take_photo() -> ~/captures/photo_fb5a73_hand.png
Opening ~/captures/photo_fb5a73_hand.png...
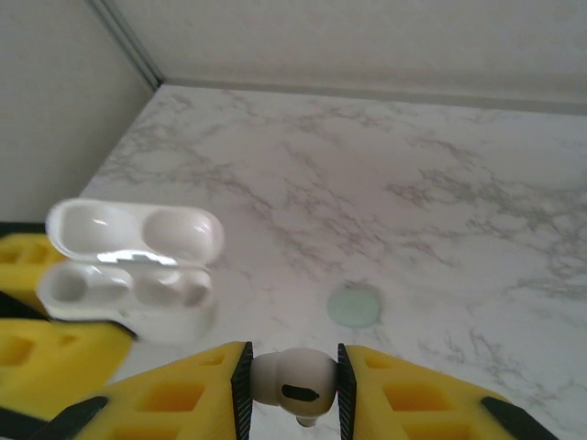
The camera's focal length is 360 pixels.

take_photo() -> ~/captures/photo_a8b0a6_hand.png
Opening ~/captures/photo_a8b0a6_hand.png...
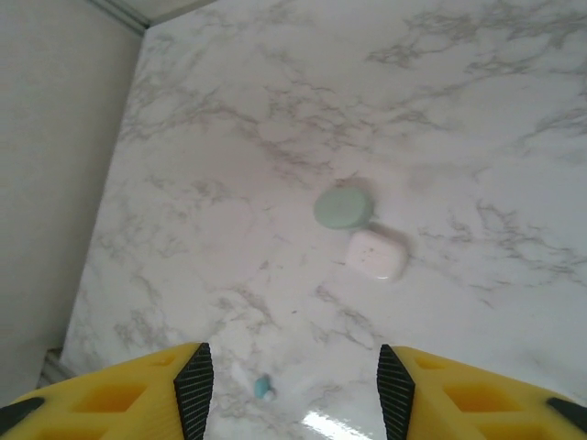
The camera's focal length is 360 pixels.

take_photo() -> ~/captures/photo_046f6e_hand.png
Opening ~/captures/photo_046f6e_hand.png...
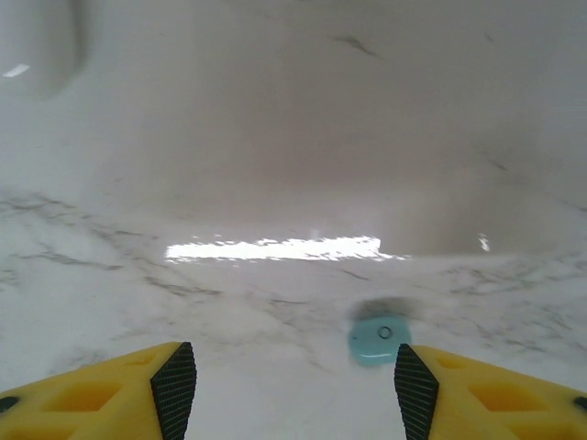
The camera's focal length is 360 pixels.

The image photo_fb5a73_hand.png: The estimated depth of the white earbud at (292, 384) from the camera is 3.3 in.
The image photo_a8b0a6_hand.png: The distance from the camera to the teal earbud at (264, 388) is 15.6 in.
